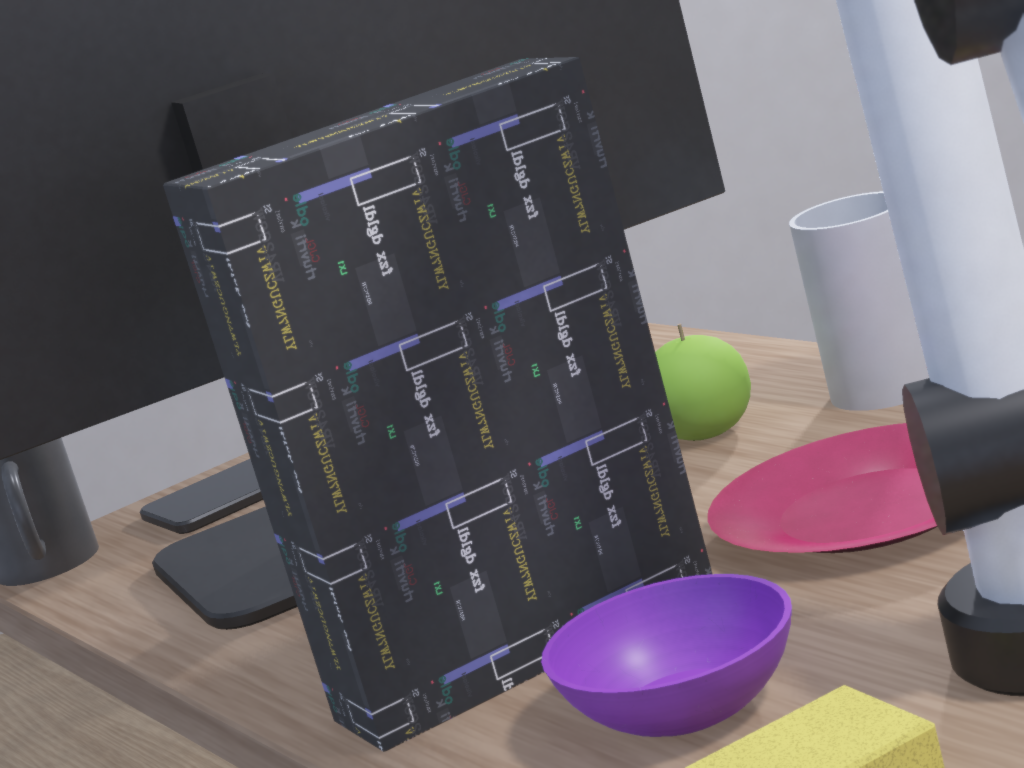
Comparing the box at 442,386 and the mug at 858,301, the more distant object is the mug.
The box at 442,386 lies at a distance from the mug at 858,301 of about thirty-five centimetres.
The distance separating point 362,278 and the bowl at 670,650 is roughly twenty-two centimetres.
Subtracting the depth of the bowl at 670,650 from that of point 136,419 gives two hundred sixty-four centimetres.
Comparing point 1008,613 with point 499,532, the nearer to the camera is point 1008,613.
